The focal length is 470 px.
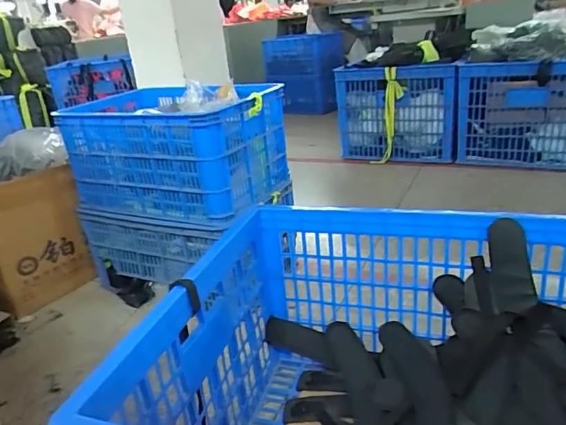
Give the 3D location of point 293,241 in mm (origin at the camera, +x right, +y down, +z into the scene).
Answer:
(23, 63, 1013)

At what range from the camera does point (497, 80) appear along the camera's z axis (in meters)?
2.01

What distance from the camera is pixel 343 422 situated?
934 mm

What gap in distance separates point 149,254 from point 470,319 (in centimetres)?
88.6

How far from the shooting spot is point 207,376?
817 millimetres

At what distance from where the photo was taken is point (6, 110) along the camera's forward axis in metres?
1.60

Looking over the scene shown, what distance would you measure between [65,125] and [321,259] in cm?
84.3

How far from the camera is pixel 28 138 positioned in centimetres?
142.5

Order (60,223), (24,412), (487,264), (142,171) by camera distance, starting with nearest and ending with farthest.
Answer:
(487,264)
(24,412)
(142,171)
(60,223)

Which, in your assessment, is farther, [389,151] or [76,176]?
[389,151]

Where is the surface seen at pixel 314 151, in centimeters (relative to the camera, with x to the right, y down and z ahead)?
(18.0, -35.0, 266.1)

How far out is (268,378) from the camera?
108.1cm

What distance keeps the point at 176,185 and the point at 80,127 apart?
0.34 metres

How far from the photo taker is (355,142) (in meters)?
2.44

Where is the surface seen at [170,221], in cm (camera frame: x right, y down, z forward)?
(-31.1, 2.4, 128.5)

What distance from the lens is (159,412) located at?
2.228 ft

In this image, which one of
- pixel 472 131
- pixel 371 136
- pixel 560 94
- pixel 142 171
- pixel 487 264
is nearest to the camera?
pixel 487 264

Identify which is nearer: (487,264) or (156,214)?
(487,264)

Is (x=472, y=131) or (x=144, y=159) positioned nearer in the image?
(x=144, y=159)

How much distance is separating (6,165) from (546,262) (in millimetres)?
1491

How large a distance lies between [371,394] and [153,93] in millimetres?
1191

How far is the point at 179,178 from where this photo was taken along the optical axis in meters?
1.21

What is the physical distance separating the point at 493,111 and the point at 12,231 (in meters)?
1.92
